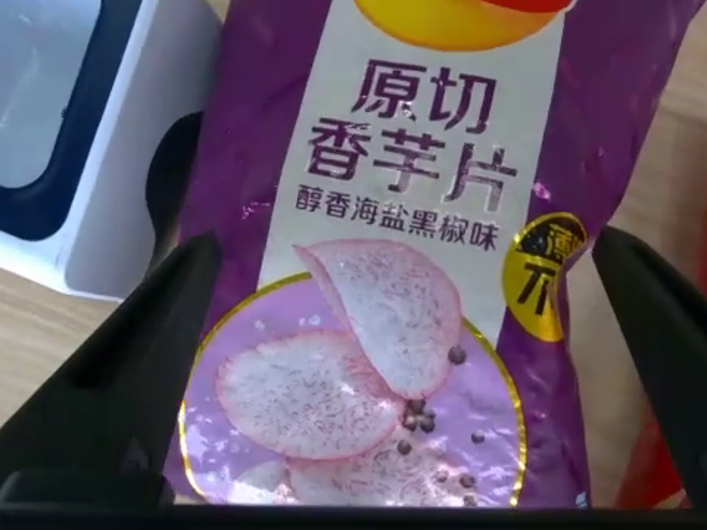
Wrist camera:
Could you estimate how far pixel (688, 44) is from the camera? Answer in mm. 203 mm
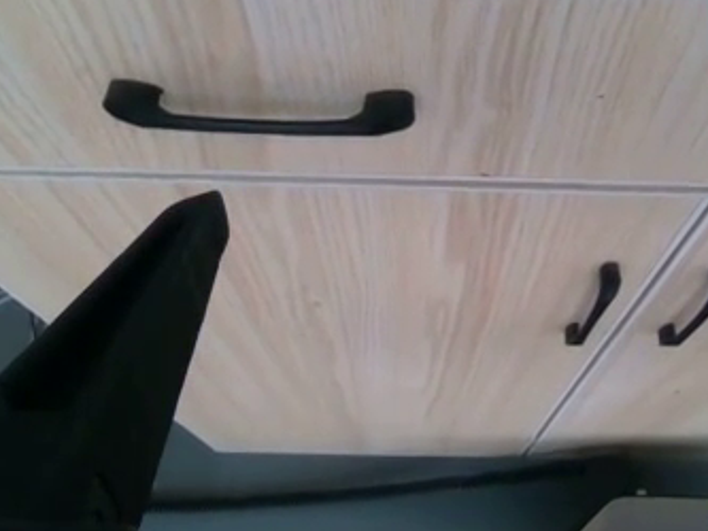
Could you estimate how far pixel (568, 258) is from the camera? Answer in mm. 415 mm
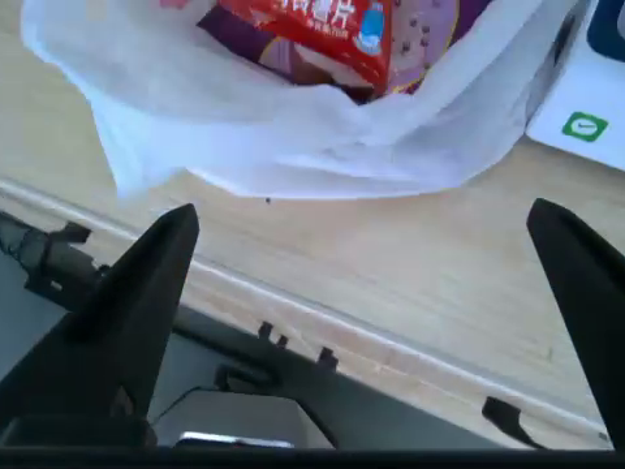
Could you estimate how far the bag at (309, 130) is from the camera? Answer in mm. 172 mm
